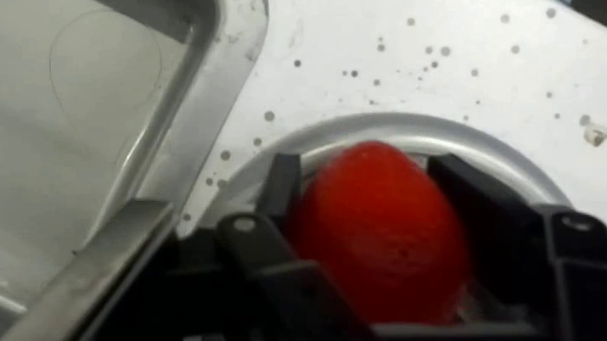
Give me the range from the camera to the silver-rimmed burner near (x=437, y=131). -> about 7.5 in
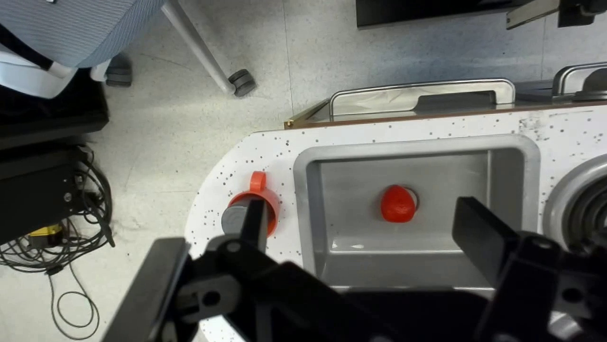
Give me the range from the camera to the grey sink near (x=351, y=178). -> about 18.2 in
